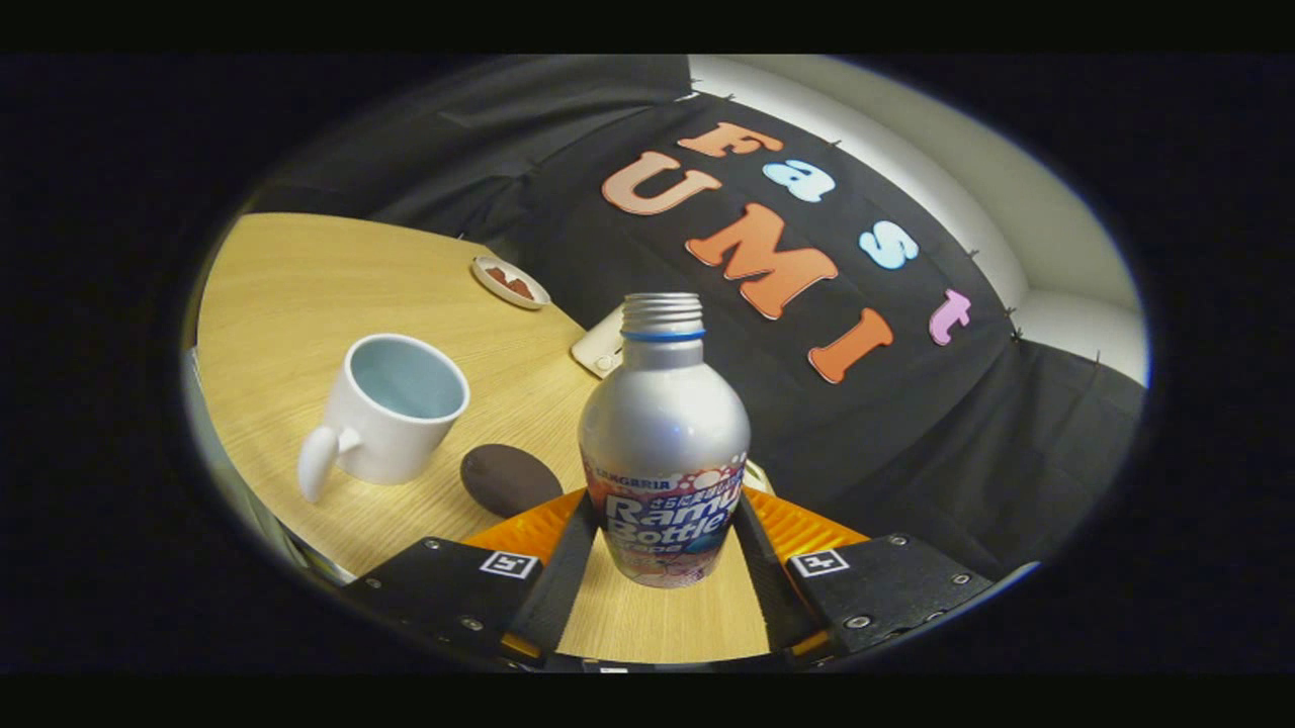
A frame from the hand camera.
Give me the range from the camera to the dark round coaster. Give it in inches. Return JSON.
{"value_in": 10.7}

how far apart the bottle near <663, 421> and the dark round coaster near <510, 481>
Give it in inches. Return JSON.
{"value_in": 9.5}

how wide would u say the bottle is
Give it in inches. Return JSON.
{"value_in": 2.5}

